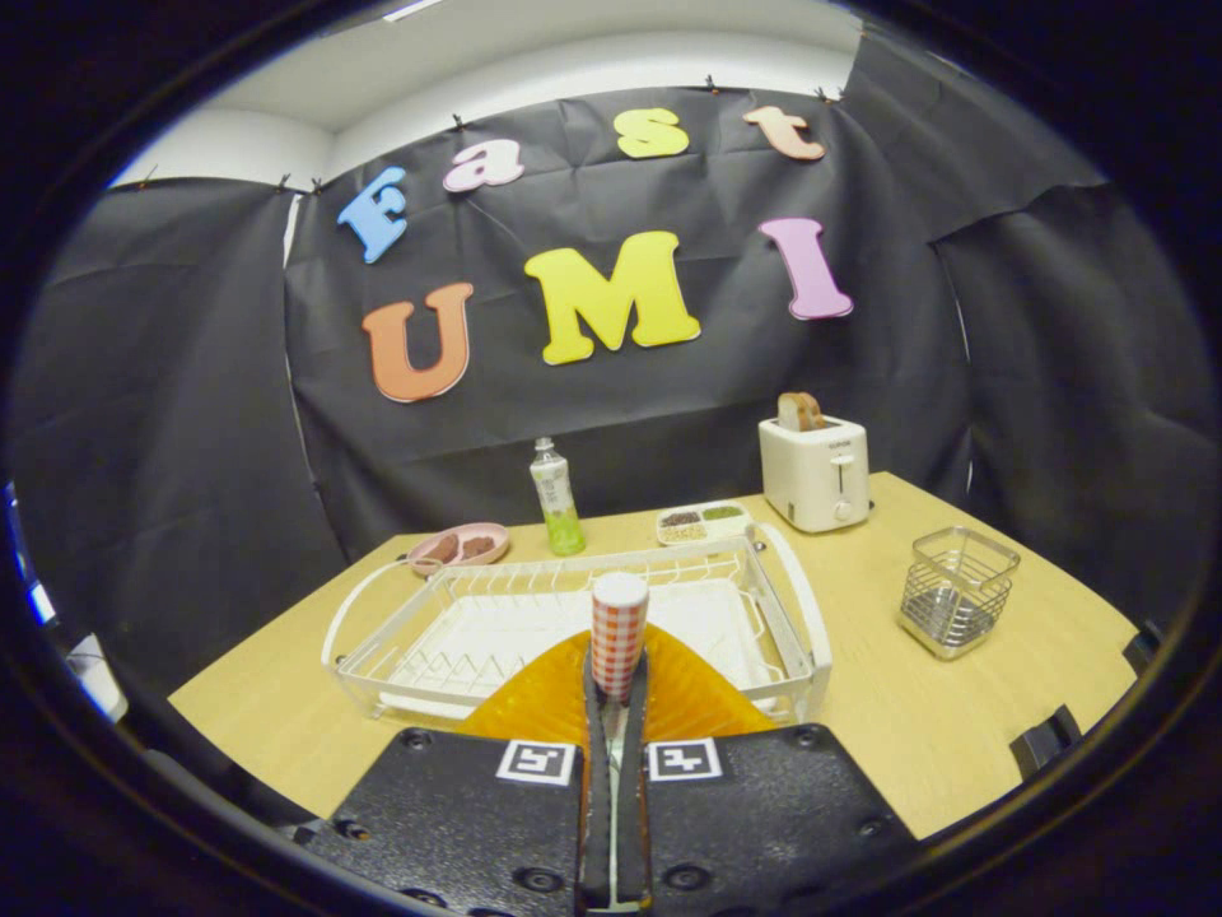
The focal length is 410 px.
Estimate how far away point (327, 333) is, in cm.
85.4
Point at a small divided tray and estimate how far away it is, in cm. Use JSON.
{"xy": [703, 522], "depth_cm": 71.0}
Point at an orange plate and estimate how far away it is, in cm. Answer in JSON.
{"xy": [555, 701], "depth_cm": 8.8}
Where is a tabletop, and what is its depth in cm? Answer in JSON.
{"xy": [912, 713], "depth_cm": 17.9}
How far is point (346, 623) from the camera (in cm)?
45.9
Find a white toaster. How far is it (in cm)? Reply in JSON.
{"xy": [816, 471], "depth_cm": 55.1}
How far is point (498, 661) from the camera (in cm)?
35.8
